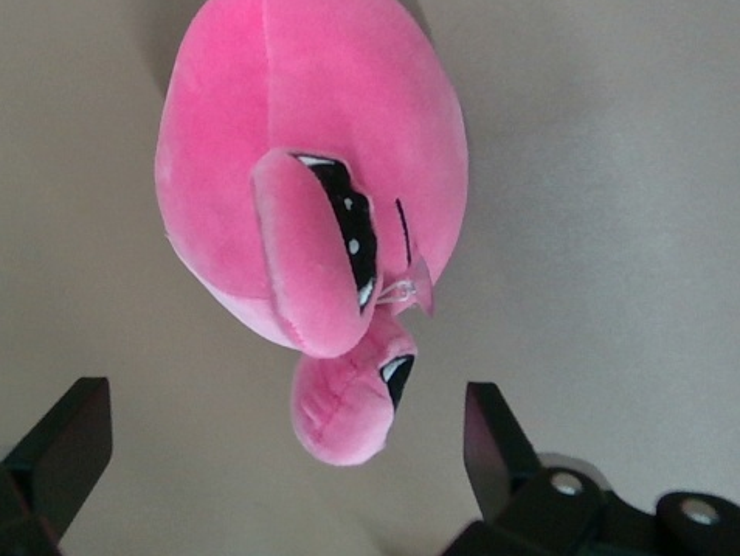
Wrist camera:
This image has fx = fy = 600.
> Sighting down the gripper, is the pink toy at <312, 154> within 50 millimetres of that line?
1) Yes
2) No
2
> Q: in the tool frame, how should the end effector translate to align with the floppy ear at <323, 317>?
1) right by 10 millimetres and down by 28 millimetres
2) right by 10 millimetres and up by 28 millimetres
2
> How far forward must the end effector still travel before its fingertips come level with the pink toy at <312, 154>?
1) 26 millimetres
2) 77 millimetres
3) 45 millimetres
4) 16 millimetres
1
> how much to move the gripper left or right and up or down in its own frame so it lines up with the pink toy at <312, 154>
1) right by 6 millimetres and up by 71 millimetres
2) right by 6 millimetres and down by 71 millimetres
1
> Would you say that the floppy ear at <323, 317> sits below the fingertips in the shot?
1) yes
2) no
2
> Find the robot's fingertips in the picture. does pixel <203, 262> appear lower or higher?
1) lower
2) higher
2
